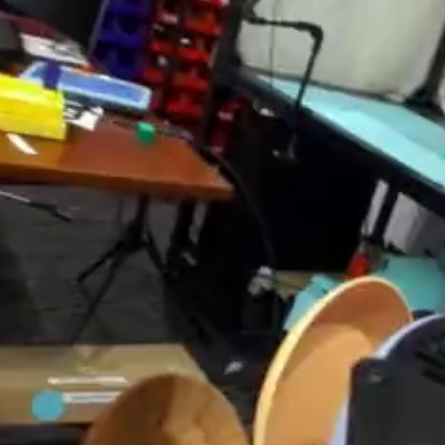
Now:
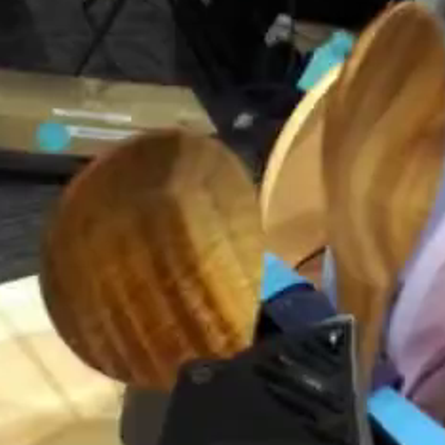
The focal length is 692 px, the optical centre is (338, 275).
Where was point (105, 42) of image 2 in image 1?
[98, 311]
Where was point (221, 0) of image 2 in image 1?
[206, 261]
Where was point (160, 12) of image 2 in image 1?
[150, 278]
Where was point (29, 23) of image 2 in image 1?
[26, 302]
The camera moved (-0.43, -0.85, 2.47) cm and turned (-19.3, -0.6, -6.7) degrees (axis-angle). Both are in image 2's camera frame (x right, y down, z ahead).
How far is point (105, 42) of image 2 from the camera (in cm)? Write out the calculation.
Match in image 1: (98, 311)
Lens distortion: small
Corrected for the turn = (98, 311) rotated by (19.3, 0.6, 6.7) degrees = (106, 43)
Parallax in x = 106 − 105 = 1 px, too small to triangulate
Estimated depth ≈ 226.8 cm
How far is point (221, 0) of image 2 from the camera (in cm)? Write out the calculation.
Match in image 1: (206, 261)
Lens distortion: small
Corrected for the turn = (206, 261) rotated by (19.3, 0.6, 6.7) degrees = (222, 1)
Parallax in x = 222 − 221 = 1 px, too small to triangulate
Estimated depth ≈ 241.3 cm
